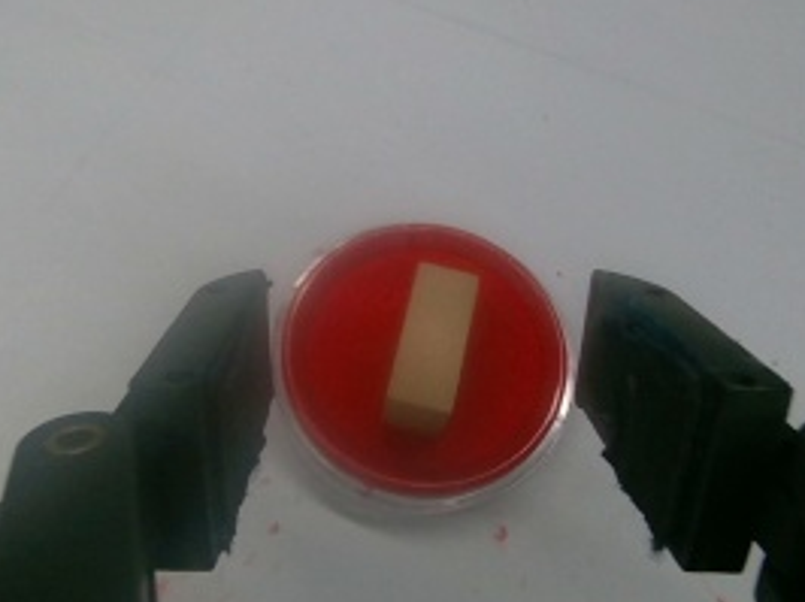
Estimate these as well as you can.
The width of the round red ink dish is 0.075 meters.
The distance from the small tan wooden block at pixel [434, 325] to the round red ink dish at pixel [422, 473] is 0.037 meters.
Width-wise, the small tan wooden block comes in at 0.014 meters.
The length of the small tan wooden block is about 0.039 meters.
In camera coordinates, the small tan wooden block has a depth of 0.150 meters.
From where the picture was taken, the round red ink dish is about 0.159 meters away.
